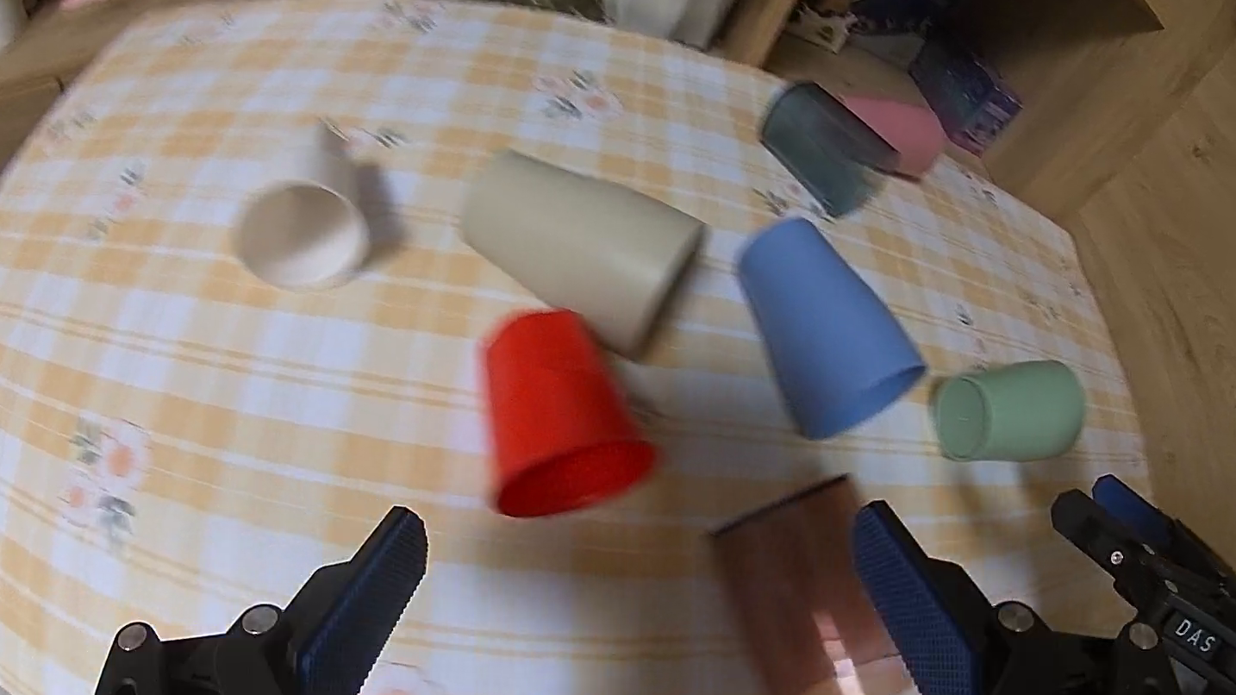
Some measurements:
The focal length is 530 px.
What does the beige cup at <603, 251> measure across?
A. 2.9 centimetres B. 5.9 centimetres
B
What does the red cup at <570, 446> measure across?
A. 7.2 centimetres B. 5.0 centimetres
B
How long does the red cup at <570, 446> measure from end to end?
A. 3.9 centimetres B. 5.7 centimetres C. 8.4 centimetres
C
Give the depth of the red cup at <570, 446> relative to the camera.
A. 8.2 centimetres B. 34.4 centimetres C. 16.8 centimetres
C
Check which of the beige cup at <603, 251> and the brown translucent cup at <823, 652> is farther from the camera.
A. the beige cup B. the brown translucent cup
A
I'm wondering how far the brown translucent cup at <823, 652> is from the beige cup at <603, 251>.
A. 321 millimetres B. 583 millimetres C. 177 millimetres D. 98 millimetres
C
